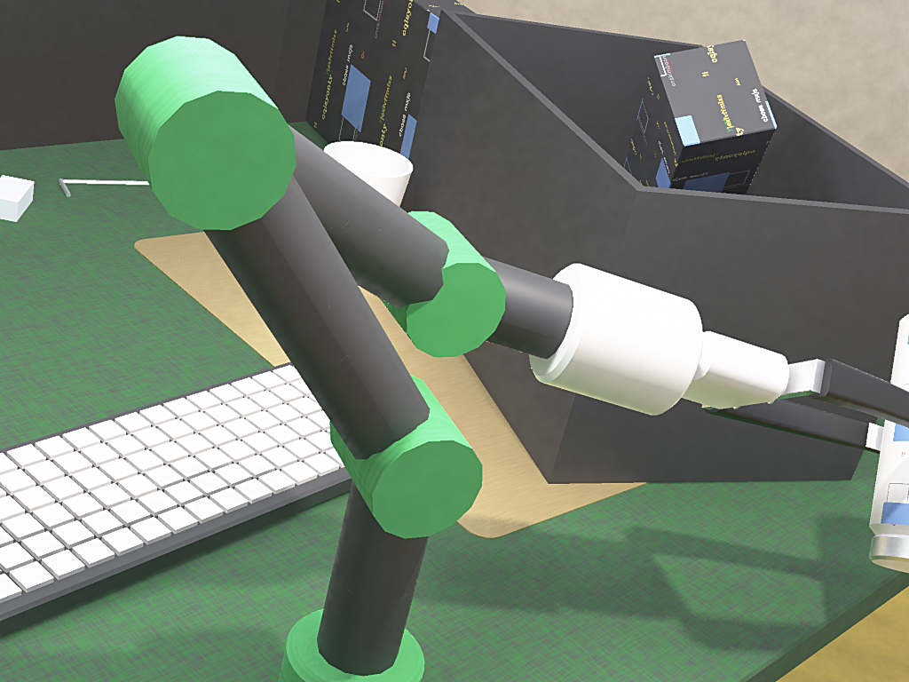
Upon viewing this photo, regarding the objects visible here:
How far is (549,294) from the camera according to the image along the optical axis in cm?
68.0

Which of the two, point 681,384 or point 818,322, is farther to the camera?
point 818,322

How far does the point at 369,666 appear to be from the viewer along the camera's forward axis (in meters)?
0.652

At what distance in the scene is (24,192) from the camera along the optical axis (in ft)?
3.613

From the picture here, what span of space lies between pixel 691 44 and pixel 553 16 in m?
2.613

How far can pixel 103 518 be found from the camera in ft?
2.442

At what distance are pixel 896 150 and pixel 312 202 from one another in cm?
370.7

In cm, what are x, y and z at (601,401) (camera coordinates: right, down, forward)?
(9.9, 4.1, 89.1)

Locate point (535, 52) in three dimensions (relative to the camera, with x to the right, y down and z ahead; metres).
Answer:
(0.071, -0.252, 1.160)

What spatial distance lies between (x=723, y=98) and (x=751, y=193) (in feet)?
0.715

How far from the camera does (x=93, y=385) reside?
89.7 centimetres

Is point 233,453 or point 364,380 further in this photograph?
point 233,453

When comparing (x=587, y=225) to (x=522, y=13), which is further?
(x=522, y=13)

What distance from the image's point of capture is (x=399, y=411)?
0.579 metres

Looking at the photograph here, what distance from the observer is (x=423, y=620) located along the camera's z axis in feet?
2.482

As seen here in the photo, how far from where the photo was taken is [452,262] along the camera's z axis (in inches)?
25.30

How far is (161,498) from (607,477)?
1.047 feet

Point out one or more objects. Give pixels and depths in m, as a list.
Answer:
- hex key (98, 182): 1.190 m
- keyboard (157, 487): 0.785 m
